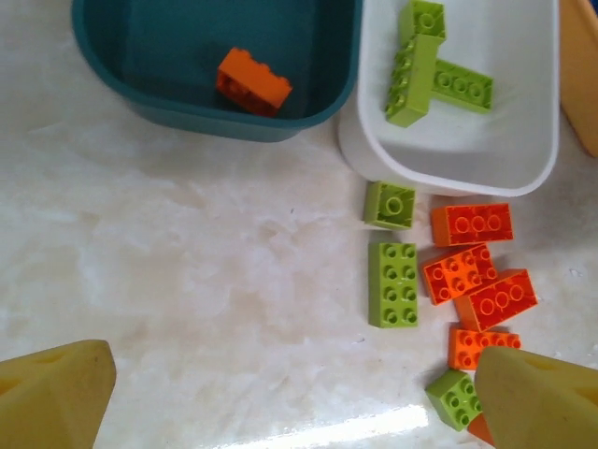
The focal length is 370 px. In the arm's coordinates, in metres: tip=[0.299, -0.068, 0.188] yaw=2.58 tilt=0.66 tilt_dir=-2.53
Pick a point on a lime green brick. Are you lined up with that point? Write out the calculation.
Lime green brick: pixel (460, 86)
Where the gripper would land if lowered straight down: (223, 310)
Offset right in the picture ≈ 0.194 m
Offset up in the picture ≈ 0.189 m
Picture right, in the arm's axes = (cos(yaw), sin(yaw)) = (cos(2.58), sin(2.58)) = (-0.846, 0.533)
Picture up, in the arm's axes = (-sin(yaw), cos(yaw)) = (-0.533, -0.846)
Move = offset right * picture right + offset up * picture up = 0.194 * (-0.846, 0.533) + 0.189 * (-0.533, -0.846) = (-0.265, -0.056) m
Goal = tip + move = (0.299, -0.068) + (-0.265, -0.056) = (0.034, -0.124) m
Distance to move = sqrt((-0.265)^2 + (-0.056)^2) = 0.271 m
Lined up (within 0.02 m)? 0.271 >= 0.02, so no
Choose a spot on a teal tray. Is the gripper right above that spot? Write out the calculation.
Teal tray: pixel (159, 50)
Where the gripper would land if lowered straight down: (223, 310)
Offset right in the picture ≈ -0.054 m
Offset up in the picture ≈ 0.185 m
Picture right, in the arm's axes = (cos(yaw), sin(yaw)) = (cos(2.58), sin(2.58)) = (-0.846, 0.533)
Picture up, in the arm's axes = (-sin(yaw), cos(yaw)) = (-0.533, -0.846)
Move = offset right * picture right + offset up * picture up = -0.054 * (-0.846, 0.533) + 0.185 * (-0.533, -0.846) = (-0.053, -0.185) m
Goal = tip + move = (0.299, -0.068) + (-0.053, -0.185) = (0.246, -0.253) m
Distance to move = sqrt((-0.053)^2 + (-0.185)^2) = 0.192 m
Lined up (within 0.02 m)? 0.192 >= 0.02, so no
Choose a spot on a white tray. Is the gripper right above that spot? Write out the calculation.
White tray: pixel (458, 152)
Where the gripper would land if lowered straight down: (223, 310)
Offset right in the picture ≈ 0.197 m
Offset up in the picture ≈ 0.135 m
Picture right, in the arm's axes = (cos(yaw), sin(yaw)) = (cos(2.58), sin(2.58)) = (-0.846, 0.533)
Picture up, in the arm's axes = (-sin(yaw), cos(yaw)) = (-0.533, -0.846)
Move = offset right * picture right + offset up * picture up = 0.197 * (-0.846, 0.533) + 0.135 * (-0.533, -0.846) = (-0.239, -0.009) m
Goal = tip + move = (0.299, -0.068) + (-0.239, -0.009) = (0.060, -0.077) m
Distance to move = sqrt((-0.239)^2 + (-0.009)^2) = 0.239 m
Lined up (within 0.02 m)? 0.239 >= 0.02, so no
